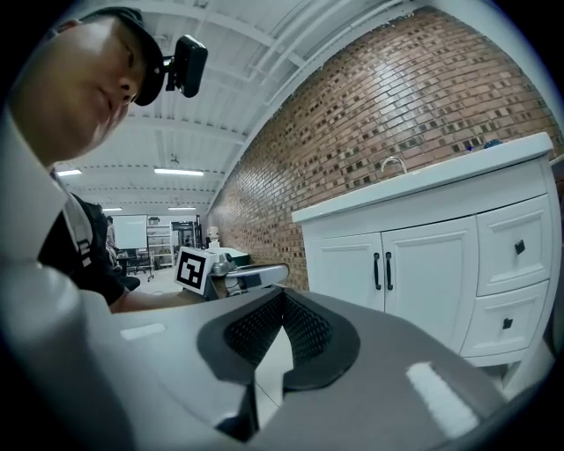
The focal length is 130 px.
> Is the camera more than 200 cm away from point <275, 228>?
Nope.
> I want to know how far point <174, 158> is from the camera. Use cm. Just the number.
216
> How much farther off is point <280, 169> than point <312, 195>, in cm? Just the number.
31
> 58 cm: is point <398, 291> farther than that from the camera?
Nope.
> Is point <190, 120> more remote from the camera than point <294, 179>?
Yep.
